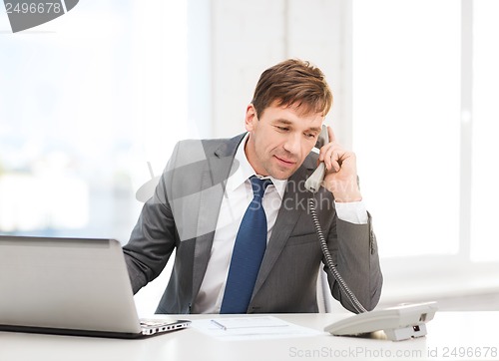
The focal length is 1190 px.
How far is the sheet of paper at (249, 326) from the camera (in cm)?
218.2
